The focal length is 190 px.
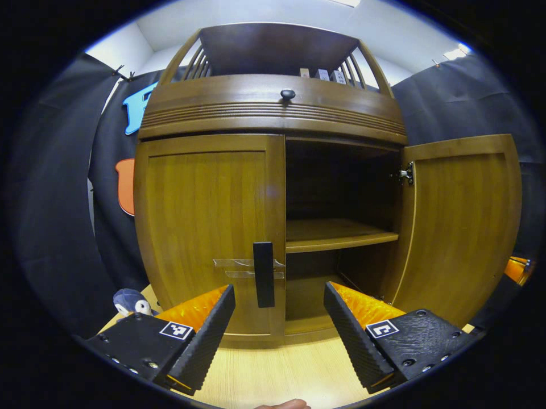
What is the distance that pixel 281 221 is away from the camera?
0.959 feet

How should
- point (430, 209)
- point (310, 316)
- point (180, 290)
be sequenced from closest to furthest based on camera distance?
point (430, 209) → point (180, 290) → point (310, 316)

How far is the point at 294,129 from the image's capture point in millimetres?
276

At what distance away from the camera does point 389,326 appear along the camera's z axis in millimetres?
57

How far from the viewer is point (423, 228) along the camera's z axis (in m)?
0.255

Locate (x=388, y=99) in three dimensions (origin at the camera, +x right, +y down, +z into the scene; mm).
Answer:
(268, -288, 296)

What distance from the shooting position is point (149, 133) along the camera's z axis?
24.2 cm

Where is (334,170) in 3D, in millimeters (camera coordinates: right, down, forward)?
(213, -138, 601)

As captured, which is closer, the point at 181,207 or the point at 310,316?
the point at 181,207

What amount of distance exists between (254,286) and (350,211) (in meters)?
0.424

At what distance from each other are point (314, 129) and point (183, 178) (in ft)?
0.762

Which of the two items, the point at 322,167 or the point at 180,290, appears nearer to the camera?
the point at 180,290

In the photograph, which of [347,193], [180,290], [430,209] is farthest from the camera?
[347,193]

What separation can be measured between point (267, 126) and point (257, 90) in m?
0.094

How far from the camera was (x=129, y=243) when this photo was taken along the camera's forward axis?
2.121ft

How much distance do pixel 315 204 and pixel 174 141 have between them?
0.498 m

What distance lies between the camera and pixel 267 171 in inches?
11.02

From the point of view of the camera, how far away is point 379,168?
0.393m

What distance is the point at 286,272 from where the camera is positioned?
26.17 inches

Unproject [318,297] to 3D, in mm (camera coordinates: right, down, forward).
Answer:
(142, 343, 502)

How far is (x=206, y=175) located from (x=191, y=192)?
3.9cm

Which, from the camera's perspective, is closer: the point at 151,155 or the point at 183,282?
the point at 151,155

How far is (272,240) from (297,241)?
5.9cm
